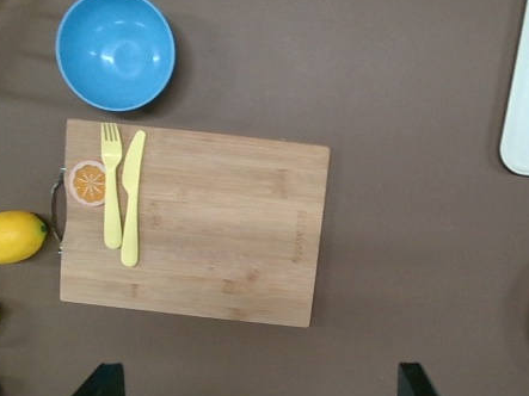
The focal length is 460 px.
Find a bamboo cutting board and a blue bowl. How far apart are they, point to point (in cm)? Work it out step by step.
Bamboo cutting board: at (231, 204), depth ~ 58.3 cm
Blue bowl: at (116, 55), depth ~ 56.0 cm
Difference across the image ~ 22.7 cm
Depth difference = 58.3 - 56.0 = 2.3 cm
Total distance = sqrt(difference across the image**2 + depth difference**2) = sqrt(22.7**2 + 2.3**2) = 22.8 cm
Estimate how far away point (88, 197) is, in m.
0.580
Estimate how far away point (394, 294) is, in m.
0.610
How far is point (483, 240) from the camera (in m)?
0.602
